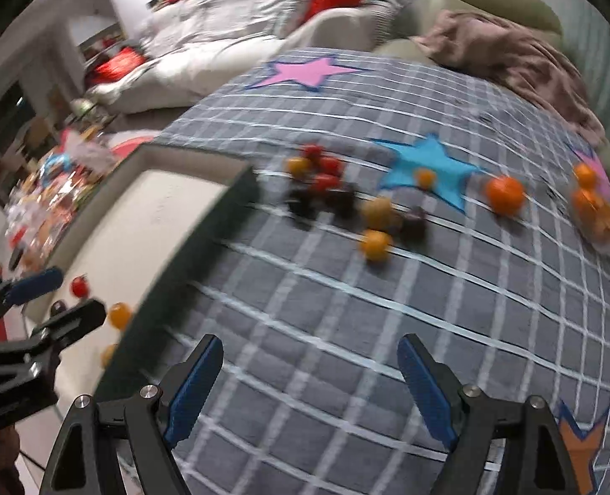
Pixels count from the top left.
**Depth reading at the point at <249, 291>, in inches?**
Its depth is about 7.3 in.

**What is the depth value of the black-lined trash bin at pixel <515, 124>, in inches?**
I can't answer that: there isn't a black-lined trash bin in the photo.

